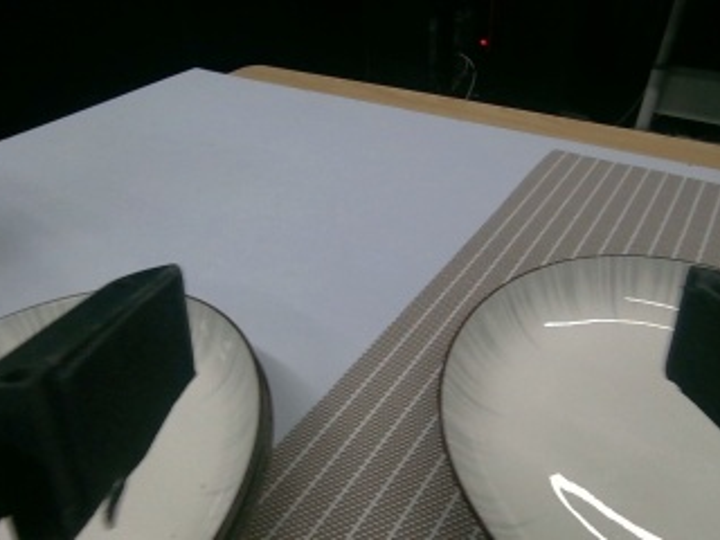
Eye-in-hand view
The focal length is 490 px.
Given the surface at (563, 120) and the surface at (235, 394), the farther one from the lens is the surface at (563, 120).
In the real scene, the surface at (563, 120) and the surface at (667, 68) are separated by 48.4 inches, point to point.
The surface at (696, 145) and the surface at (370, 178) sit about 11.9 inches from each other.
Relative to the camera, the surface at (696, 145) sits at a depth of 16.8 inches.
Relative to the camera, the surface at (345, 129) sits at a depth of 18.5 inches.
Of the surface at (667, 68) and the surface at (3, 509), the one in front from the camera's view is the surface at (3, 509).
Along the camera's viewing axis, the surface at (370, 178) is 15.3 inches out.
